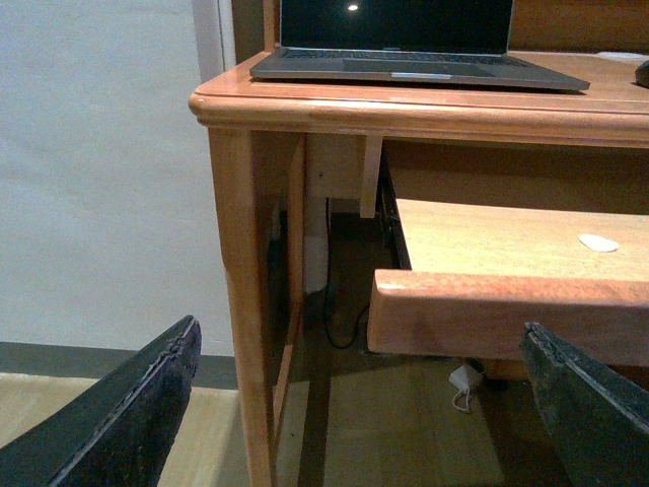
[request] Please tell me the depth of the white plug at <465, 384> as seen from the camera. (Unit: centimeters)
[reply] 99.4 cm
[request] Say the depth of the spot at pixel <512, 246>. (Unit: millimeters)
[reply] 286 mm
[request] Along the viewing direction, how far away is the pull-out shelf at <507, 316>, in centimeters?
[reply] 20.2 cm
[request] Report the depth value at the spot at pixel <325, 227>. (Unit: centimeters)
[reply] 100.4 cm
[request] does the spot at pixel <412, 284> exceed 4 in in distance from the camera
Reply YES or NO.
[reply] YES
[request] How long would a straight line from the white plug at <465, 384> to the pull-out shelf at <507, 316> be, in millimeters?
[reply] 884 mm
